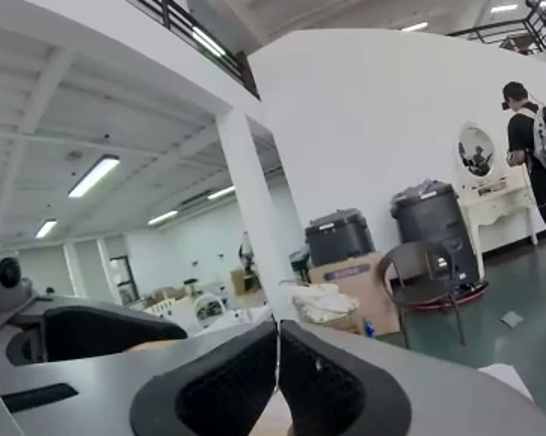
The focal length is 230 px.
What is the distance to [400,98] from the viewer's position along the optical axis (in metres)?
2.156

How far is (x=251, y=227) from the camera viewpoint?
195.9cm

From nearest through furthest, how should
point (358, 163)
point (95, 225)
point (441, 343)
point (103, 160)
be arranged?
point (441, 343) → point (103, 160) → point (358, 163) → point (95, 225)

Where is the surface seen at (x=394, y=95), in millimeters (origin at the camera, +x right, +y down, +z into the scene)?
(1355, -1359, 2177)

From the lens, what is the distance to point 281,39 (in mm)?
2587

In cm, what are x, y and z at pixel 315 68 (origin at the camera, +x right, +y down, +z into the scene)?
(52.6, -182.6, 245.7)

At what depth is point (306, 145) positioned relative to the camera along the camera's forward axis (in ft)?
8.510

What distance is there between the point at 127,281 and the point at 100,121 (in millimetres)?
4664

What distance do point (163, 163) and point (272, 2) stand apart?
4435 mm

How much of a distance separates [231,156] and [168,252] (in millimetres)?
4764

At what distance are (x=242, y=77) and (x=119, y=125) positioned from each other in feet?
6.093

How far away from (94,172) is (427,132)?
3573 millimetres

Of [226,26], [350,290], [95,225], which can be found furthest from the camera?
[95,225]

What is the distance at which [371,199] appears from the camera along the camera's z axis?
237.8 centimetres

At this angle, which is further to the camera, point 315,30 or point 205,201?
point 205,201

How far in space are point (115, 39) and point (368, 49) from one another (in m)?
2.616

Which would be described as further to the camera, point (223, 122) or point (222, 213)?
point (222, 213)

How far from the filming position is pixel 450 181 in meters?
2.053

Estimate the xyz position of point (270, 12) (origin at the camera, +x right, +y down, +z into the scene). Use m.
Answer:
(-0.057, -4.768, 4.204)

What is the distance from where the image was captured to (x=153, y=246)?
5.710 meters

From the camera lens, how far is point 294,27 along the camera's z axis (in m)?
4.740

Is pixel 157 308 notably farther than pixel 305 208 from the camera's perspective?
Yes

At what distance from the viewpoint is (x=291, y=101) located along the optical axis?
8.569 ft
